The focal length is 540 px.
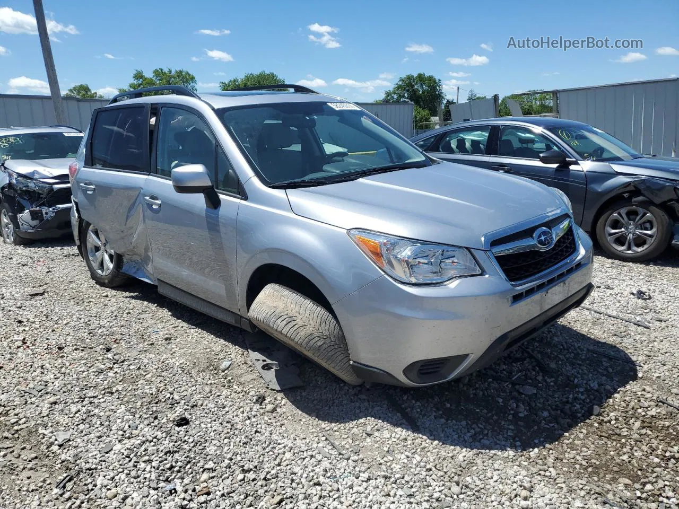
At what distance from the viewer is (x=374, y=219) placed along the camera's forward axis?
2838 mm

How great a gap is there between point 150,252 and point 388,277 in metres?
2.40

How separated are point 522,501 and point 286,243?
68.7 inches

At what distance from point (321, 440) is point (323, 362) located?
416 mm

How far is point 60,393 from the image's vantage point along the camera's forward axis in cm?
347

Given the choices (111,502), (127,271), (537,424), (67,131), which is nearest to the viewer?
(111,502)

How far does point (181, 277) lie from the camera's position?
4.02 meters

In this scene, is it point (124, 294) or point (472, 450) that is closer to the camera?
point (472, 450)

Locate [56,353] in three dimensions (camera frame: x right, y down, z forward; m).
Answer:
(-2.13, 0.75, 4.06)

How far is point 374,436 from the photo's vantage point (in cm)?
293

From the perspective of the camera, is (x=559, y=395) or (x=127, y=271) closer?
(x=559, y=395)

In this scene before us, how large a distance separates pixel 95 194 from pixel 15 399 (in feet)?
6.96

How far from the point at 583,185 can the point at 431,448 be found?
15.3 feet

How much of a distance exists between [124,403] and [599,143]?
623 cm

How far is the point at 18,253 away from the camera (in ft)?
24.5

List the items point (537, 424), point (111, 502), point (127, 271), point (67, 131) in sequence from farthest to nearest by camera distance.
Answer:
point (67, 131), point (127, 271), point (537, 424), point (111, 502)

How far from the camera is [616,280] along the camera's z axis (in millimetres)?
5434

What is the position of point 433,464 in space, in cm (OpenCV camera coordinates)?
(47, 105, 269)

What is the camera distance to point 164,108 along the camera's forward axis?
4266 millimetres

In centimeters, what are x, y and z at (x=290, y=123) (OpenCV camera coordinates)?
(-36, -96, 392)

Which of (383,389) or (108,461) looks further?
(383,389)

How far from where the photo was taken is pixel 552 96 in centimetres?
1340

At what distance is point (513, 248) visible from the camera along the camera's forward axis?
286cm
